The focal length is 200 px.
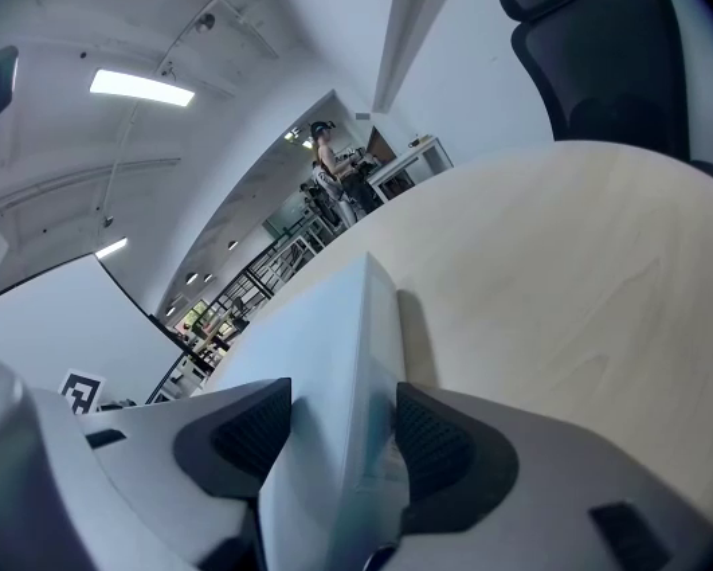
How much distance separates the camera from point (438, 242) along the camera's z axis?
10.72 inches

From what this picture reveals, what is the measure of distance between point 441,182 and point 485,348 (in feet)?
1.587

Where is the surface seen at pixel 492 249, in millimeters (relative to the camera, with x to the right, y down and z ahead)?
(142, -37, 190)

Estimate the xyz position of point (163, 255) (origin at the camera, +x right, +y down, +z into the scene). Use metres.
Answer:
(-4.423, -0.683, 3.428)

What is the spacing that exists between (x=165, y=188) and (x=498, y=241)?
4.960m

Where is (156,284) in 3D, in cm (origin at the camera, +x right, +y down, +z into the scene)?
(-518.9, -2.4, 382.2)

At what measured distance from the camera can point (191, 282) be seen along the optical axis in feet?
14.292

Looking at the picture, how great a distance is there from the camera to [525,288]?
0.440 ft

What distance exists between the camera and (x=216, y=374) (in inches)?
18.61

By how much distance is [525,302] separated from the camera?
0.127 meters

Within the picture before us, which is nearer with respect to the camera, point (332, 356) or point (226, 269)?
point (332, 356)

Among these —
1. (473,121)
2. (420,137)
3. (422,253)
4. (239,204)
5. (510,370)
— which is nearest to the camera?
(510,370)

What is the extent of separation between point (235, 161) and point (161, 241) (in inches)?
103.84

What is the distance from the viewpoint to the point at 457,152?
4.989ft

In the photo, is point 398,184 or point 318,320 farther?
point 398,184

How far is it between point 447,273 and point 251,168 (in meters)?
3.651

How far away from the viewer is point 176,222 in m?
3.071

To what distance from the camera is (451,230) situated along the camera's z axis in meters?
0.272

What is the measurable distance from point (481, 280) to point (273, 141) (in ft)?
11.460

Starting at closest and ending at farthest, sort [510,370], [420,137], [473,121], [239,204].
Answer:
[510,370] → [473,121] → [420,137] → [239,204]

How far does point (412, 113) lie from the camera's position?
1673mm

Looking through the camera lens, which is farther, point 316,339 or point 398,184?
point 398,184

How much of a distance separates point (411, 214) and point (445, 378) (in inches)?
15.03
